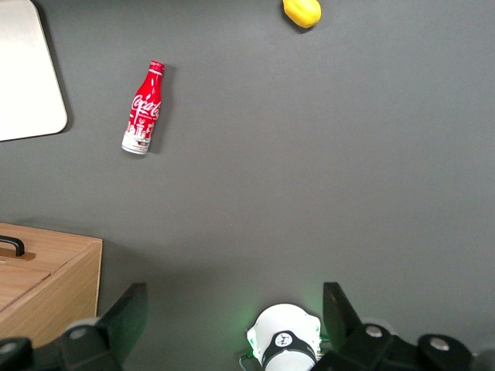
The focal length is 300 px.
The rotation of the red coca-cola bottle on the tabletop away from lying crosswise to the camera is 70 deg.
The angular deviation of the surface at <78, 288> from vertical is 3 deg.
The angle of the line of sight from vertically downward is 12 deg.
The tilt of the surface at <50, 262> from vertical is 1 deg.
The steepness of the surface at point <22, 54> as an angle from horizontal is 0 deg.
